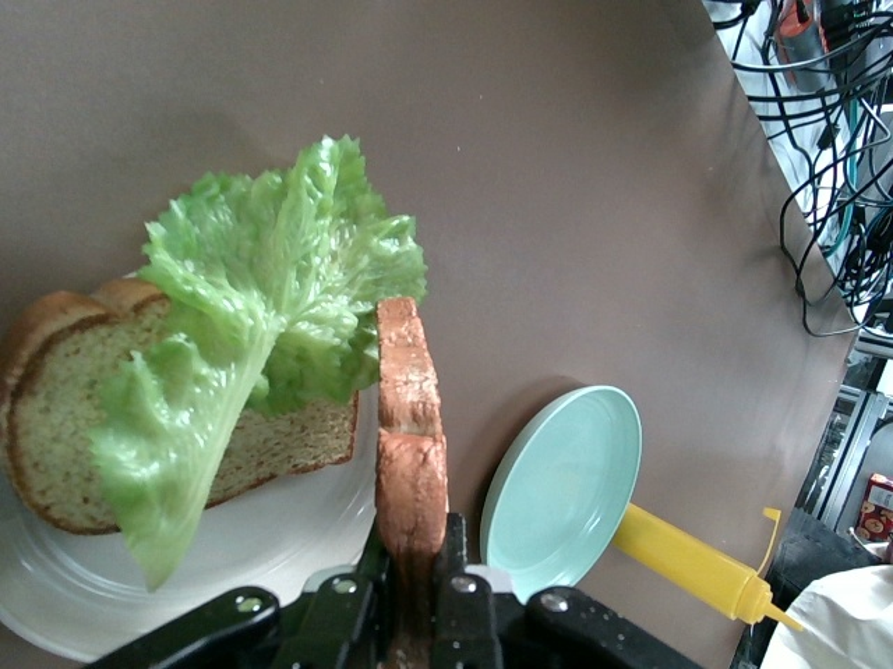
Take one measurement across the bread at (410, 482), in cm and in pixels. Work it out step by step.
Actual size: about 1.7 cm
Edges: (377, 482), (447, 482)
Apparent size = 447 - 377 = 70 px
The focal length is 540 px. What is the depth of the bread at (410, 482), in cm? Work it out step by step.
Depth = focal length * actual size / apparent size = 540 * 1.7 / 70 = 13.1 cm
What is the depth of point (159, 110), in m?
0.212
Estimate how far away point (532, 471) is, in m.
0.435
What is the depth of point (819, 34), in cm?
53.8
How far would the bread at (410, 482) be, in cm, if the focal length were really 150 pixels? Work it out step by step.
Depth = focal length * actual size / apparent size = 150 * 1.7 / 70 = 3.6 cm
